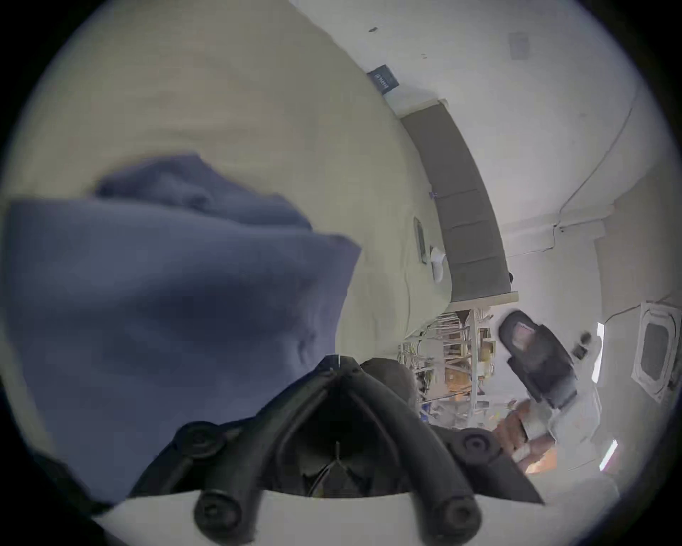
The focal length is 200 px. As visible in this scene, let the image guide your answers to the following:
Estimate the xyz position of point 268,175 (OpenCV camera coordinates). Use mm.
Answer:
(-65, -87, 159)

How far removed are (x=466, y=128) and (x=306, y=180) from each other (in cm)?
167.9

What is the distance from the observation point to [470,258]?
2.480 ft

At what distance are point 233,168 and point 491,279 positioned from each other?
93.0 centimetres

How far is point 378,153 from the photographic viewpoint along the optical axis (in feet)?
1.380

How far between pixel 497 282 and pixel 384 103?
943 millimetres

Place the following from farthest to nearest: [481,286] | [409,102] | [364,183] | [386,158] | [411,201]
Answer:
[409,102]
[481,286]
[411,201]
[386,158]
[364,183]

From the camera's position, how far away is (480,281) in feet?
2.395

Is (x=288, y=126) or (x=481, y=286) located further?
(x=481, y=286)

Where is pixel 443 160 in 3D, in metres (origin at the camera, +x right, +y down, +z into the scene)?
(0.510, -0.566, 0.827)

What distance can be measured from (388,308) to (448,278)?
0.577 m

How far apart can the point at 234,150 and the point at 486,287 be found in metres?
0.931

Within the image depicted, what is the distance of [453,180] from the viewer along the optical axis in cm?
80.2

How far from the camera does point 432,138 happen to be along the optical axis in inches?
33.61

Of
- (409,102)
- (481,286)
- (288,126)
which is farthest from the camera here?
(409,102)

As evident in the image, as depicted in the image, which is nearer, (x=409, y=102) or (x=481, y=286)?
(x=481, y=286)

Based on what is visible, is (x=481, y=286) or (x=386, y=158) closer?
(x=386, y=158)

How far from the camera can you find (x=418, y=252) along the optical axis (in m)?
0.557

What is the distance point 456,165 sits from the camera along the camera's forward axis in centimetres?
79.0

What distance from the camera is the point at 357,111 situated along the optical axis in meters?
0.377

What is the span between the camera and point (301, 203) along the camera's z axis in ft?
0.637

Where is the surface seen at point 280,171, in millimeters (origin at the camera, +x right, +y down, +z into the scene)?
(-58, -97, 170)

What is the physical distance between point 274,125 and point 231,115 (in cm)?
5.3
